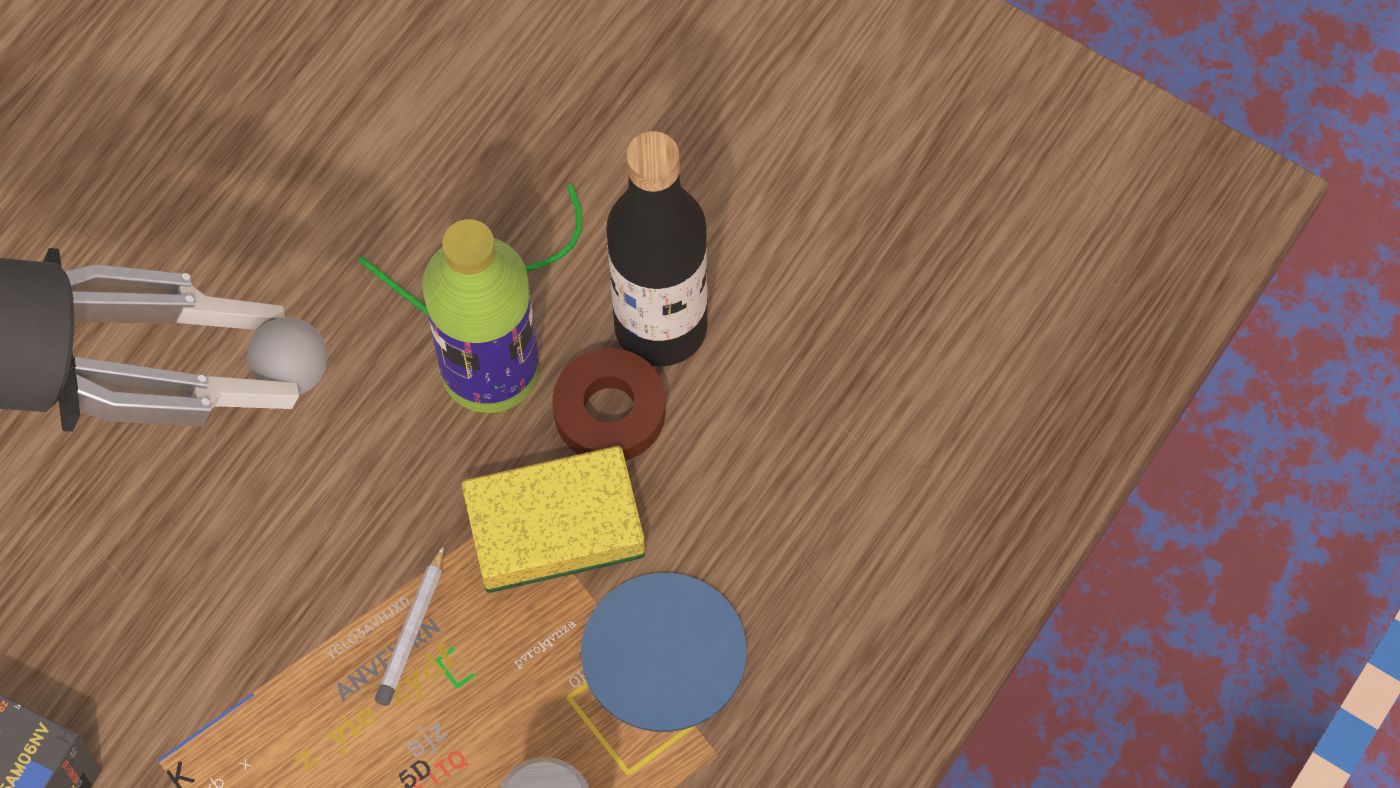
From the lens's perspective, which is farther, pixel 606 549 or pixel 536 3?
pixel 536 3

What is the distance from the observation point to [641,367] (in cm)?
191.5

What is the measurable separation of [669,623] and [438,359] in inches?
8.65

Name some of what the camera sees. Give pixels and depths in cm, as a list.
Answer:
- coaster (663,652): 185.5 cm
- sponge (553,519): 186.2 cm

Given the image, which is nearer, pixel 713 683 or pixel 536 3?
pixel 713 683

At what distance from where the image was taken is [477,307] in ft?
5.902

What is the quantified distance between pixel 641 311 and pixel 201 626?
33.3 cm

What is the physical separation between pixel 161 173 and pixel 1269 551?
126.4cm

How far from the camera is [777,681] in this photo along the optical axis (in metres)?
1.852

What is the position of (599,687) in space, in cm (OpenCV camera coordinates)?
(-6.1, 17.9, 184.6)

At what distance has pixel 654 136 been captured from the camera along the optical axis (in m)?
1.741

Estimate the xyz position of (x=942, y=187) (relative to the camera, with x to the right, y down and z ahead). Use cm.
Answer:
(15.9, -13.5, 198.6)

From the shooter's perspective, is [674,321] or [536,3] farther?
[536,3]

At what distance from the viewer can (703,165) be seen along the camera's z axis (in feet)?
6.541

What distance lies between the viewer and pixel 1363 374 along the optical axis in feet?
9.566

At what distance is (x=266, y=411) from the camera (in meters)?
1.926

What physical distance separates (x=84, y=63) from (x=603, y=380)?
424 millimetres

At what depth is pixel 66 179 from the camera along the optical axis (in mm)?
1993
